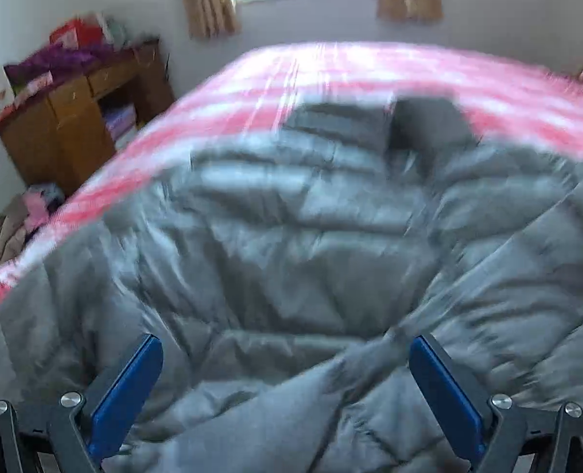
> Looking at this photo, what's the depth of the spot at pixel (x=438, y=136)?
21.8 centimetres
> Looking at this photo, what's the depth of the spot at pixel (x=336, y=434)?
9.2 centimetres
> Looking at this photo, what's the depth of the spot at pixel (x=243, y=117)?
43.5 centimetres
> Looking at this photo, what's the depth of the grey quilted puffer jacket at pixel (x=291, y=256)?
14.9 centimetres
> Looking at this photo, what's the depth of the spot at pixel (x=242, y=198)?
18.0 centimetres
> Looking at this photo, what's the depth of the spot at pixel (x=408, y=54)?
77.2 centimetres
